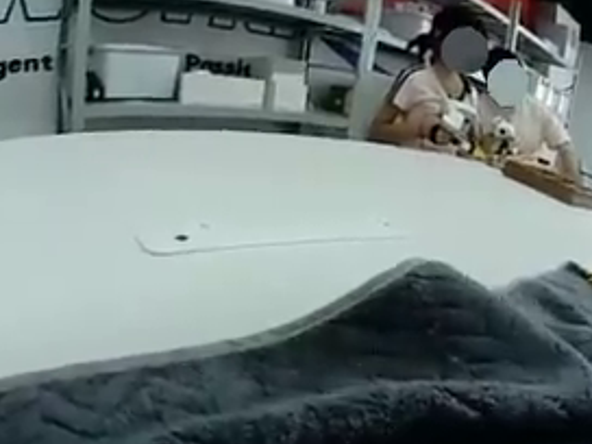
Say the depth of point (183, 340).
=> Maybe 0.217 meters.
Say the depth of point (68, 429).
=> Maybe 0.139 meters.
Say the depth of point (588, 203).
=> Maybe 1.244 meters.
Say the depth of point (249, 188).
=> Maybe 0.522 meters.
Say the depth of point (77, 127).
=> Maybe 1.795 meters.
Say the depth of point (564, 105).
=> Maybe 4.213 meters.
